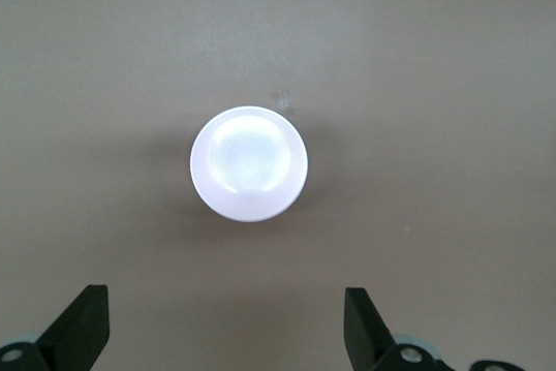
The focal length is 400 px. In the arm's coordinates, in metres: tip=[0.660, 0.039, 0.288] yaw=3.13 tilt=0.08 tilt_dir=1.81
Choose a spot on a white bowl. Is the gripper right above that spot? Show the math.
White bowl: pixel (248, 155)
Where the gripper would land: (238, 155)
Gap right in the image ≈ 0.011 m
Gap up in the image ≈ 0.000 m
Image right, in the arm's axes = (cos(yaw), sin(yaw)) = (cos(3.13), sin(3.13)) = (-1.000, 0.012)
Image up, in the arm's axes = (-sin(yaw), cos(yaw)) = (-0.012, -1.000)
Move = gap right · image right + gap up · image up = 0.011 · (-1.000, 0.012) + 0.000 · (-0.012, -1.000) = (-0.011, 0.000) m
Target = tip + move = (0.660, 0.039) + (-0.011, 0.000) = (0.649, 0.039) m
Length of the move = √((-0.011)² + 0.000²) = 0.011 m
Lined up (within 0.02 m)? 0.011 < 0.02, so yes
